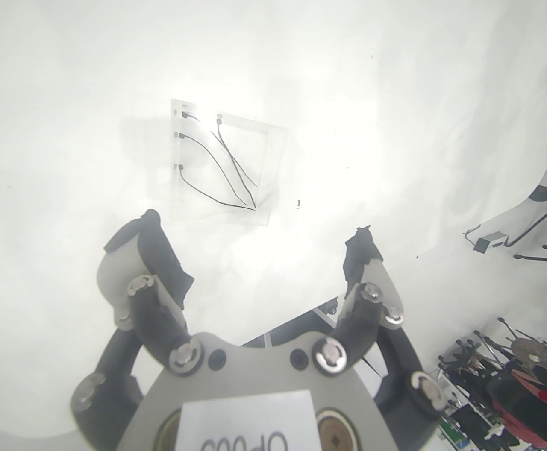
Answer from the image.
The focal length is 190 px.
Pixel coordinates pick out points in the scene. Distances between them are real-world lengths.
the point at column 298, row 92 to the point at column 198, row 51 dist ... 3.9 in
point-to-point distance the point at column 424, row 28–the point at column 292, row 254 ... 11.7 in
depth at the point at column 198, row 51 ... 6.3 in
